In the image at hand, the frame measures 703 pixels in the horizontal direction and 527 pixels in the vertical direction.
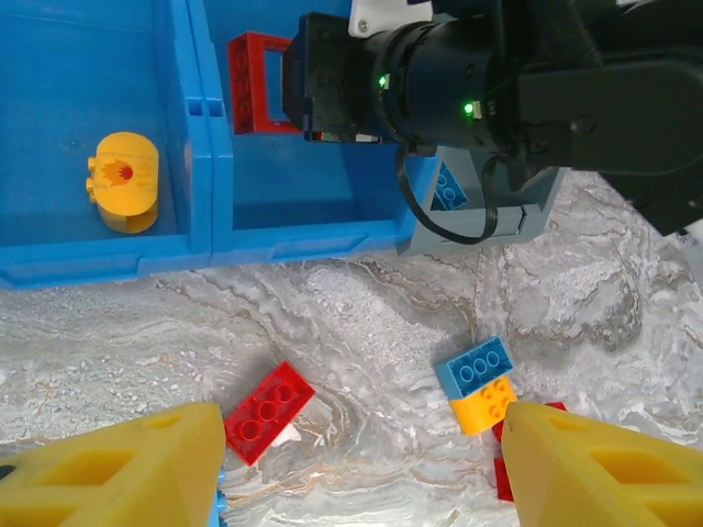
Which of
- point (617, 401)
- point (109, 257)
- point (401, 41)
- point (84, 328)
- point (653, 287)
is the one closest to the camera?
point (401, 41)

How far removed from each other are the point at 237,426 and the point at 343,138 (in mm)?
193

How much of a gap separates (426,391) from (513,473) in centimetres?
28.3

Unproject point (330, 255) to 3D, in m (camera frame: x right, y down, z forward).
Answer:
(-0.021, -0.007, 0.340)

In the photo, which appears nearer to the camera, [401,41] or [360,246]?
[401,41]

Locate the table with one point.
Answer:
[363, 317]

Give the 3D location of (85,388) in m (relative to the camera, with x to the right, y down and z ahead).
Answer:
(-0.171, 0.078, 0.268)

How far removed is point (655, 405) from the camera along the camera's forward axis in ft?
1.521

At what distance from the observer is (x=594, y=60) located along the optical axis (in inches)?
5.04

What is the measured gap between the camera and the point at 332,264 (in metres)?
0.366

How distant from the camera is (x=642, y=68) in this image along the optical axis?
11.7 cm

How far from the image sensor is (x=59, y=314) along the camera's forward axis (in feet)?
0.906

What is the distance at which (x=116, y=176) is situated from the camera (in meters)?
0.284

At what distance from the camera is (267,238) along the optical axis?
29.0cm

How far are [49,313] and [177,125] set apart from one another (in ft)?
0.479

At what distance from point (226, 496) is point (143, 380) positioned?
94 millimetres

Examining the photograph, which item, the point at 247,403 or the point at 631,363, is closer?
the point at 247,403

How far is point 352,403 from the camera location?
333 millimetres
